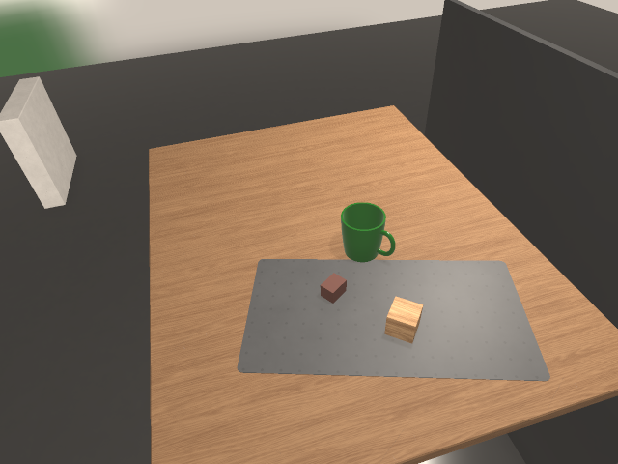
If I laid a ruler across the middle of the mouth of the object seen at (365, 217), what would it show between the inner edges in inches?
Approximately 3.3 inches
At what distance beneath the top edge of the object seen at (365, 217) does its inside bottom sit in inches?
Approximately 3.6 inches
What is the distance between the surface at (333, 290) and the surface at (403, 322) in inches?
Approximately 5.9 inches
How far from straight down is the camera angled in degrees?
Approximately 48°
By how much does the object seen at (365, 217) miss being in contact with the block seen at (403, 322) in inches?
Approximately 4.8 inches
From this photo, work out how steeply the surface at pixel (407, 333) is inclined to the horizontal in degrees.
Approximately 90°
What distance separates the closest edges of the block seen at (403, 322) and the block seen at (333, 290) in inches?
Approximately 4.1 inches
